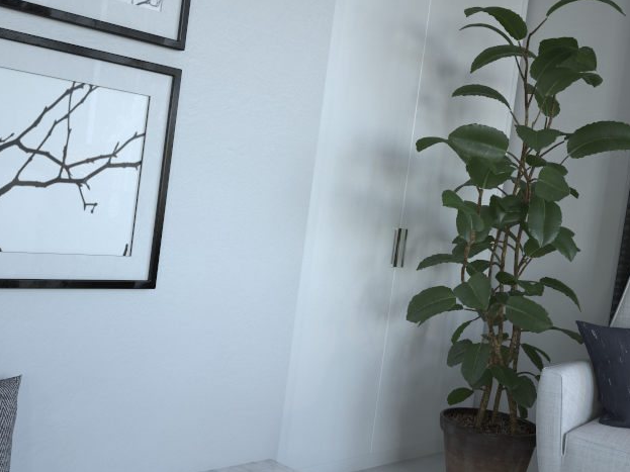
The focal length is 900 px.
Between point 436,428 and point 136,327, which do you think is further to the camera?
point 436,428

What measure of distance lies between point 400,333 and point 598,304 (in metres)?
0.71

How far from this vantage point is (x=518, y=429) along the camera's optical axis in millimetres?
2834

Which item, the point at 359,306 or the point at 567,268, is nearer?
the point at 359,306

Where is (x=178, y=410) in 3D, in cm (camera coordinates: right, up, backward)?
(-34, -44, -226)

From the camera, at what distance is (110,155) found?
1.99 m

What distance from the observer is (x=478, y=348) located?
8.73ft

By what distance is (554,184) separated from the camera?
2.45 meters

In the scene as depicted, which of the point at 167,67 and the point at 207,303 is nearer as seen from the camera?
the point at 167,67

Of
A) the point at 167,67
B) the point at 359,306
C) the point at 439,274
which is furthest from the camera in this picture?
the point at 439,274

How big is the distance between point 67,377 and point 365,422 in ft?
4.10

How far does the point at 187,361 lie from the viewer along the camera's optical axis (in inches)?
88.9

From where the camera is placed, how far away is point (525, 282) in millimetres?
2670

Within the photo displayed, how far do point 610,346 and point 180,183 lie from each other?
4.07 ft

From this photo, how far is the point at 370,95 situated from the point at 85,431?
1.34m

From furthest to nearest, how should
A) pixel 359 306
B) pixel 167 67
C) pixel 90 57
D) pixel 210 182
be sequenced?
1. pixel 359 306
2. pixel 210 182
3. pixel 167 67
4. pixel 90 57

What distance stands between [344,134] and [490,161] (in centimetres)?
47

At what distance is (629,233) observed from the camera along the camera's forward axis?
9.69 ft

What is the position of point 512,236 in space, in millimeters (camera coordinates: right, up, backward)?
(632, 0, -2867)

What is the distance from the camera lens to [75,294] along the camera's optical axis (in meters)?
1.99

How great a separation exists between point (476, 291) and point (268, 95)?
30.7 inches

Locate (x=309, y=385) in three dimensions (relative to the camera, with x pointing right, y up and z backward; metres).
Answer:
(-0.02, -0.46, -2.76)

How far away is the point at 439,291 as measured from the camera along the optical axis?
2668 mm
